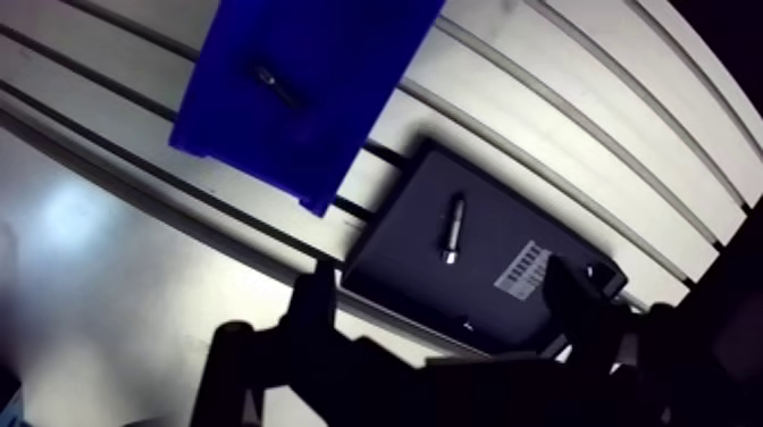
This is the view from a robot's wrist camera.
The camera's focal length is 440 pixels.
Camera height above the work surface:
11.8 inches
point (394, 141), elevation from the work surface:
0.0 inches
